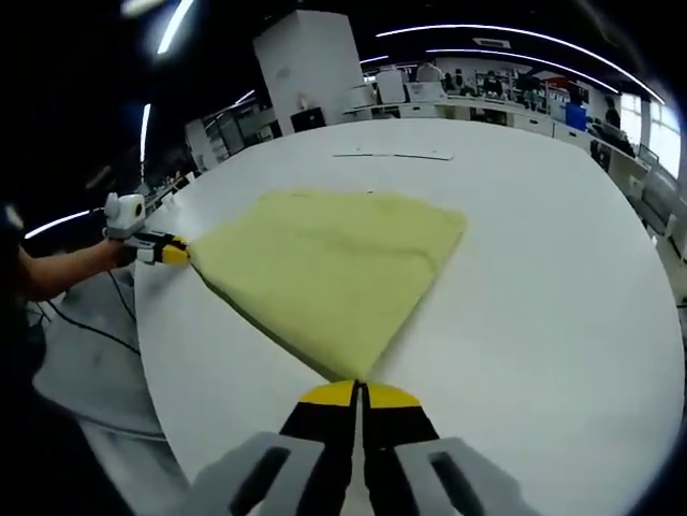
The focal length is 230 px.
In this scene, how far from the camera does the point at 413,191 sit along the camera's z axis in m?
0.30

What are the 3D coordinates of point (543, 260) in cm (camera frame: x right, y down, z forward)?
(18.4, -1.5, 16.4)

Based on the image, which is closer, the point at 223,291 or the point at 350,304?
the point at 350,304

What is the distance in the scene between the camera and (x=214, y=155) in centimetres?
433.9

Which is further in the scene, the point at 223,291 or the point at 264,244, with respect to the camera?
the point at 264,244

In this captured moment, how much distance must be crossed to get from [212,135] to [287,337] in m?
6.32

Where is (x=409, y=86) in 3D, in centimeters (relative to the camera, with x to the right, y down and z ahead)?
(55.9, -192.6, 166.6)

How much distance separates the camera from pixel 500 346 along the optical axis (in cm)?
12.5

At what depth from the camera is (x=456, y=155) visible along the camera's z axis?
1.242ft

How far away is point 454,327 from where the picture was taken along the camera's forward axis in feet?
0.48

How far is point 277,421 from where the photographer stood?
0.12 meters

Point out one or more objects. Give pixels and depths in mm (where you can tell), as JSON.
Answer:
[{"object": "white pillar", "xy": [306, 59]}, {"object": "garment", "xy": [322, 263], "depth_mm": 213}, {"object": "dark cable", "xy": [102, 328]}]

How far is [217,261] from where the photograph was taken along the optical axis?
27.6 cm

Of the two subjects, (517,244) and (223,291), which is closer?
(517,244)

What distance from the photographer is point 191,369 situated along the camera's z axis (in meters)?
0.16

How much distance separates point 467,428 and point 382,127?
873 mm

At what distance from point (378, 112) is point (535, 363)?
318.0 cm

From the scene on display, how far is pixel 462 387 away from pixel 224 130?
20.749 ft
